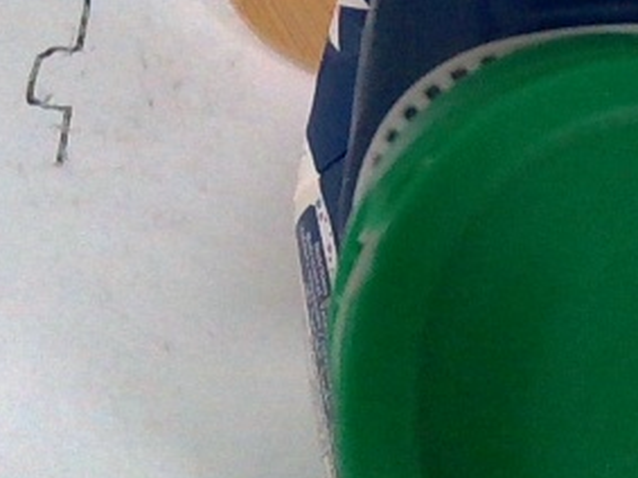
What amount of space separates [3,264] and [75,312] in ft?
0.09

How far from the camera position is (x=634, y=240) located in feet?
0.19

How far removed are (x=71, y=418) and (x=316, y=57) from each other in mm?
119

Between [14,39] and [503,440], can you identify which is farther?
[14,39]

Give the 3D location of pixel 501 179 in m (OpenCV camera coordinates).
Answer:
(0.012, -0.004, 0.058)

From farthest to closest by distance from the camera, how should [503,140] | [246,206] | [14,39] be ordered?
[14,39]
[246,206]
[503,140]

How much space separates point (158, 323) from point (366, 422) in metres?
0.21

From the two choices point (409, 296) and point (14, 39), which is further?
point (14, 39)

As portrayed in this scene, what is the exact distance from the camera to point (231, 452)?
24.5cm

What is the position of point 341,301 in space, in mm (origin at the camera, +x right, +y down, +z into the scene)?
(2, 4, 61)

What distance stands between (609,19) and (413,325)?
0.03 m

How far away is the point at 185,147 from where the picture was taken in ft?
0.91

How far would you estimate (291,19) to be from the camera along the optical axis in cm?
27.0

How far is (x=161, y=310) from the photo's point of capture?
0.26m

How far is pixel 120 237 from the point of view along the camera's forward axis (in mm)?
270

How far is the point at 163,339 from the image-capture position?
0.847 ft

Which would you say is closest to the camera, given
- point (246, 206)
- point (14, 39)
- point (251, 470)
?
point (251, 470)

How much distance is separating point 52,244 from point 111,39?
68 mm

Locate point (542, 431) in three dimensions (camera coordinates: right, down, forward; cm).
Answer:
(1.5, 1.3, 5.9)

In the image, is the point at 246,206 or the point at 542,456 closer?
the point at 542,456

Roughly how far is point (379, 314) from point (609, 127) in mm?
19

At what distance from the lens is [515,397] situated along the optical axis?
0.195 feet

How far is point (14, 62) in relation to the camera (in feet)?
0.97
